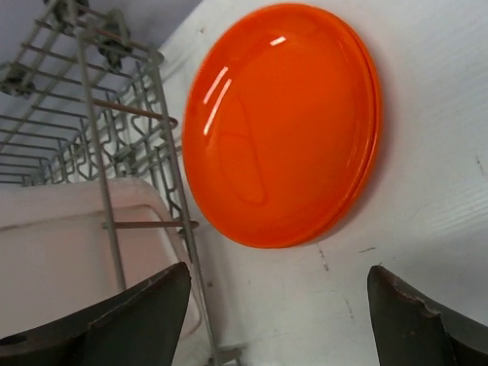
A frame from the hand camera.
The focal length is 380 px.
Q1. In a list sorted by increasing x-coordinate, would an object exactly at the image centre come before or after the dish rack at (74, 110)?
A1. After

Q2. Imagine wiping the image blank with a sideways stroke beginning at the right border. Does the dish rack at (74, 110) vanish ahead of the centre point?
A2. No

